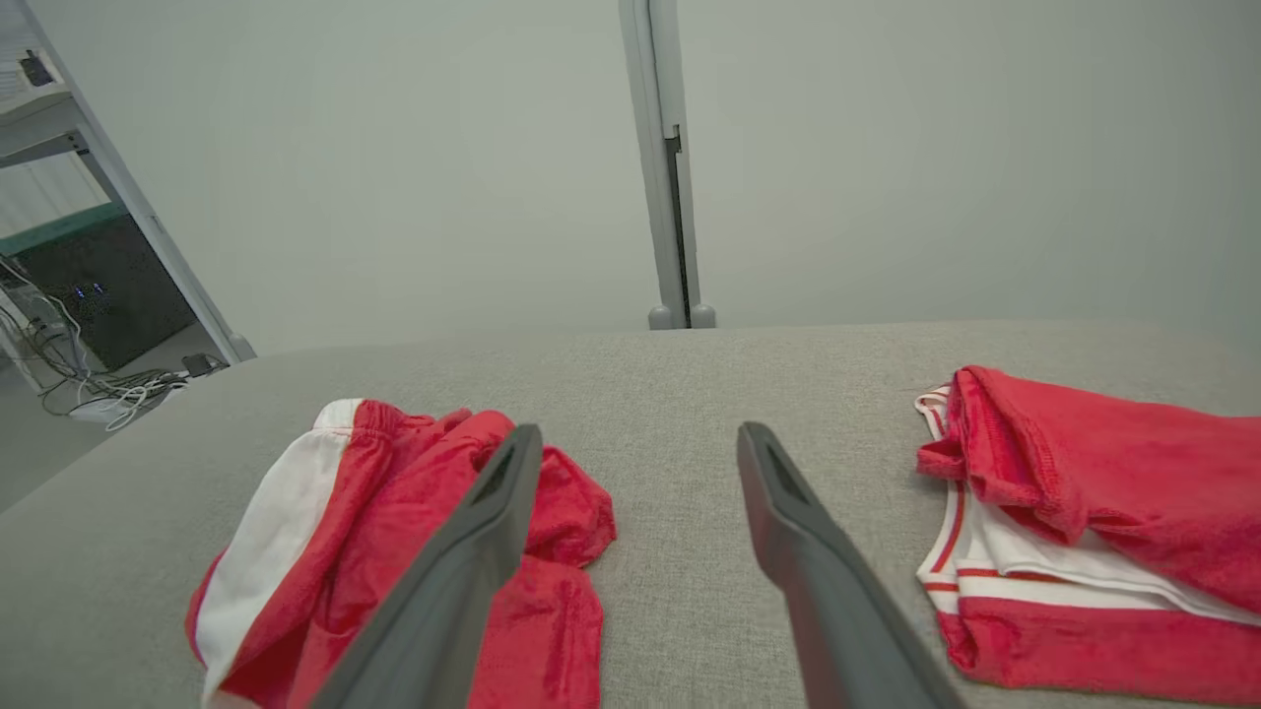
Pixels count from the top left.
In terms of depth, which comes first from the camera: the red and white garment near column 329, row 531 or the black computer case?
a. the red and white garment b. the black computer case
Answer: a
